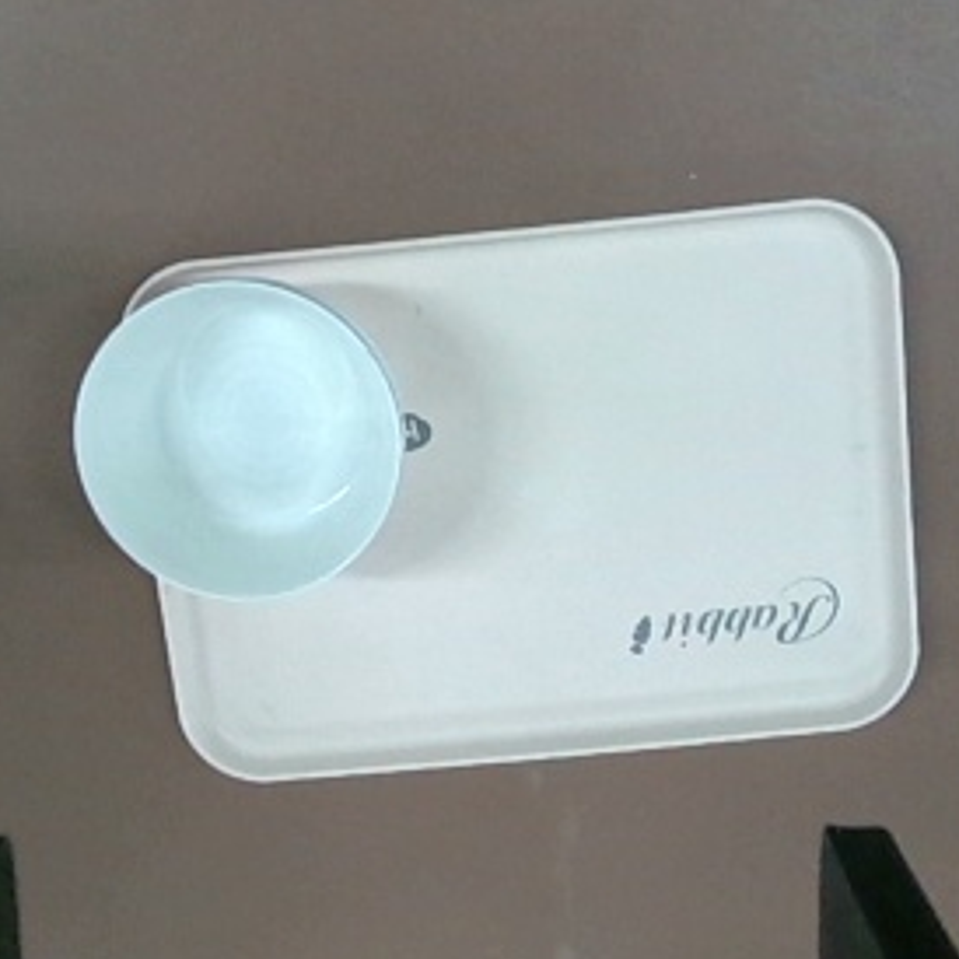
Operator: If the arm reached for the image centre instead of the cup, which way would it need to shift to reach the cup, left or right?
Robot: left
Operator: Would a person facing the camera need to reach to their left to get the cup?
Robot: no
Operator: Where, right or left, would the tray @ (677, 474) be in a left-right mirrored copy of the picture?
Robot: left
